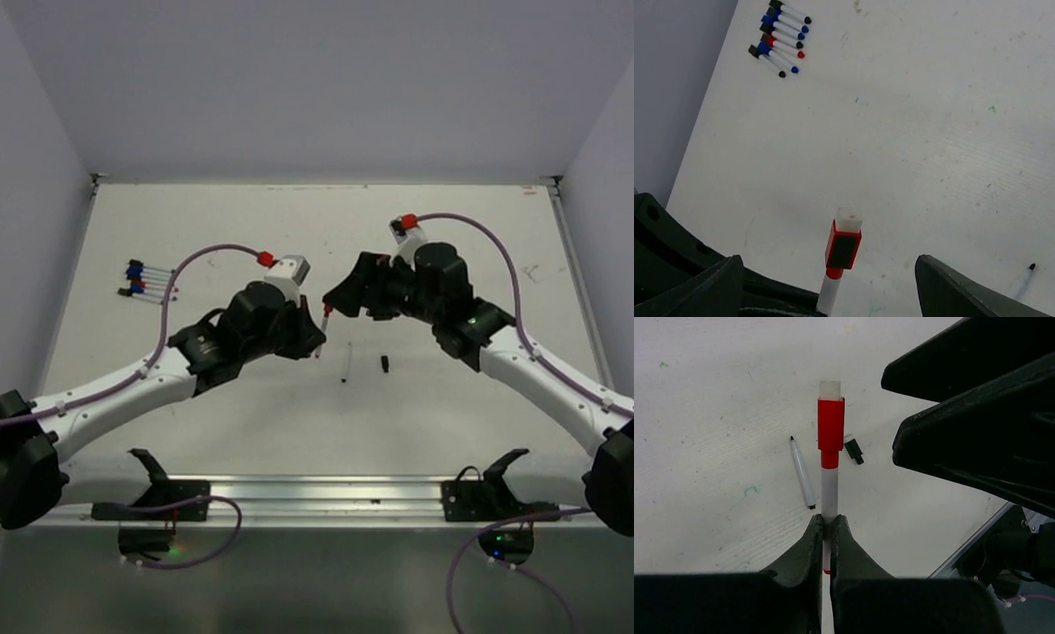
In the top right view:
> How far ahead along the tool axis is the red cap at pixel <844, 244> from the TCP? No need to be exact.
1 centimeter
